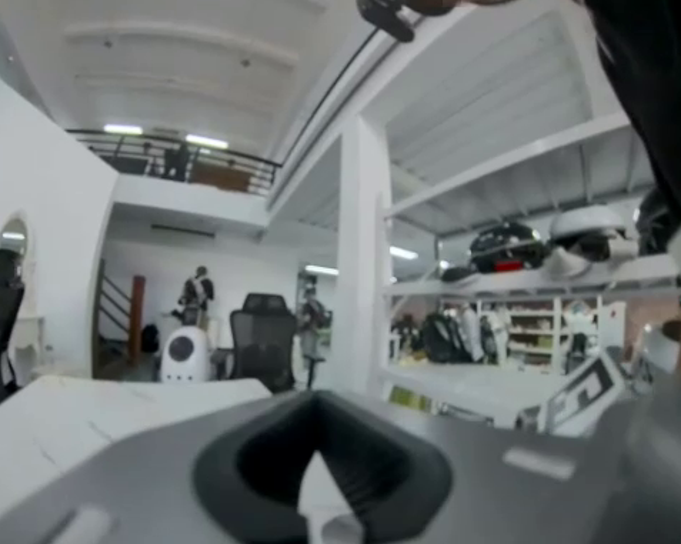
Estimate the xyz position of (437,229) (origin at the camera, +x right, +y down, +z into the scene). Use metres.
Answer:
(0.627, -0.278, 1.345)

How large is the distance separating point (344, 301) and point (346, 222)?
1.554 feet

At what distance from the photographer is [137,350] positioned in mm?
2006

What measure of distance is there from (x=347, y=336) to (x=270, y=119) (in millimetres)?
6078

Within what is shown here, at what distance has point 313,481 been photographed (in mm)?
247

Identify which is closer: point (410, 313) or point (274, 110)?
point (274, 110)

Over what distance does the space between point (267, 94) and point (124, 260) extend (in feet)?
15.71

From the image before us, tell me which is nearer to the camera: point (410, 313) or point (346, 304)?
point (346, 304)

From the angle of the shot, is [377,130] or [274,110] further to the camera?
[274,110]

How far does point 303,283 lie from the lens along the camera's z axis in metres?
5.18

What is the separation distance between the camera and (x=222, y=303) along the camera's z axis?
3.71 m

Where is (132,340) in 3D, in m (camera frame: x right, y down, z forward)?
(-2.696, 0.877, 1.956)

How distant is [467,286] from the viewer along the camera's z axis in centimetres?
70.9

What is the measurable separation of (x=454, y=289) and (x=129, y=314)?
345.7 centimetres

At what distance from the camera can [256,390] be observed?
579 mm

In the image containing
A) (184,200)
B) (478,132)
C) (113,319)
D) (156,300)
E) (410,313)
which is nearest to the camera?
(478,132)

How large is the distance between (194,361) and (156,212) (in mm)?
2946

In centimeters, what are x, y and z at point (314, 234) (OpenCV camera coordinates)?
(-48.5, -72.0, 408.8)

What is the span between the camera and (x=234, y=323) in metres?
1.36

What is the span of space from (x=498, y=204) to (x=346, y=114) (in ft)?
4.04

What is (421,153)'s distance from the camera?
78.26 inches

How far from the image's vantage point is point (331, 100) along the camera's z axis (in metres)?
1.49

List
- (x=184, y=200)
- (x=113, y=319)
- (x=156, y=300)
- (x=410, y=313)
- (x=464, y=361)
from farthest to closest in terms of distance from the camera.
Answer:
1. (x=410, y=313)
2. (x=156, y=300)
3. (x=184, y=200)
4. (x=113, y=319)
5. (x=464, y=361)
